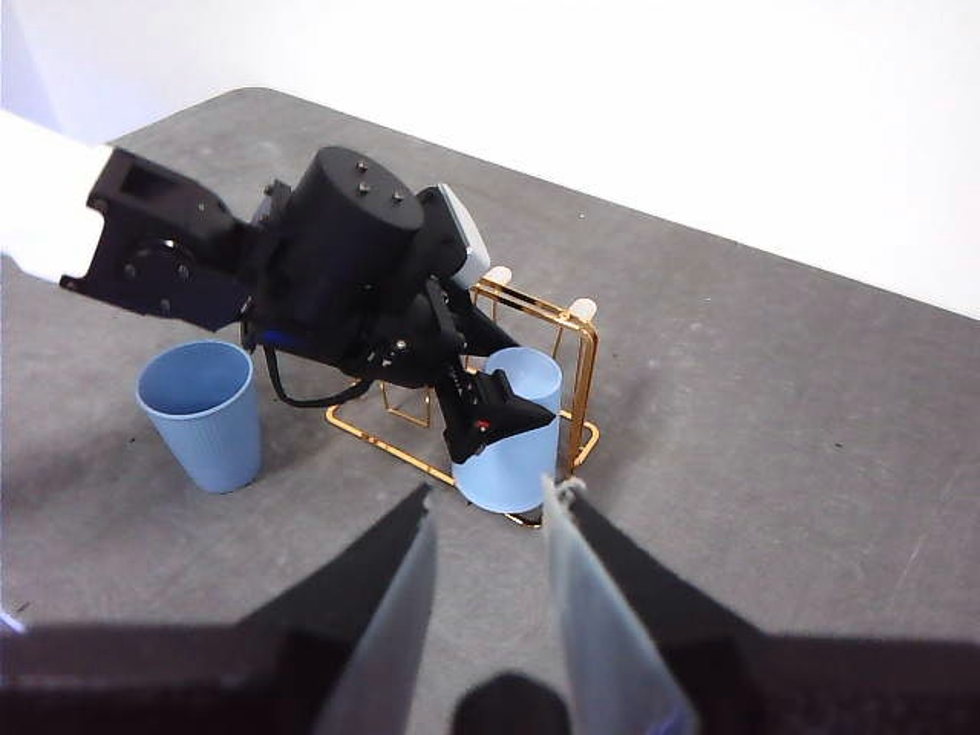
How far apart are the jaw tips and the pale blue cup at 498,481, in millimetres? 370
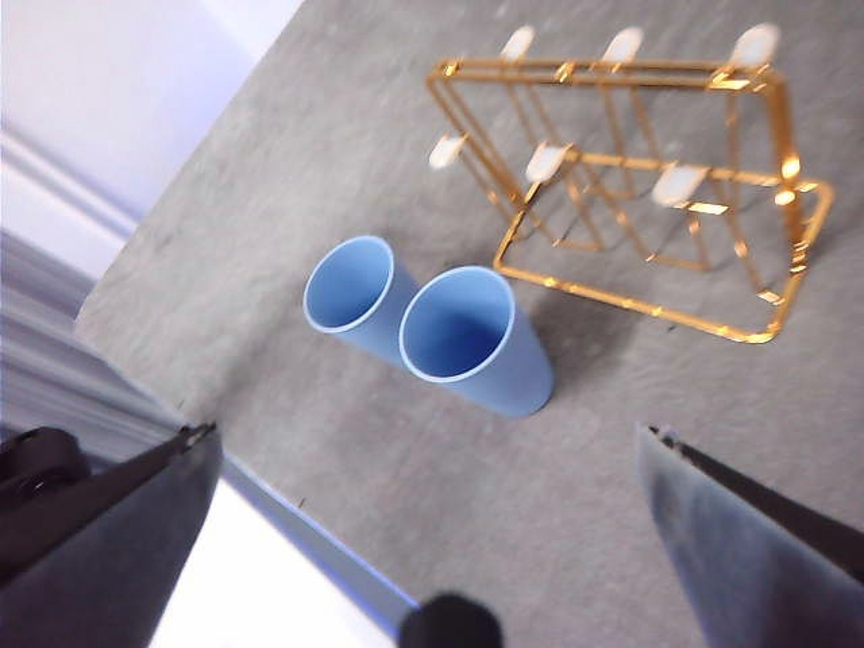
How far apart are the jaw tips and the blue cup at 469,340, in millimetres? 318
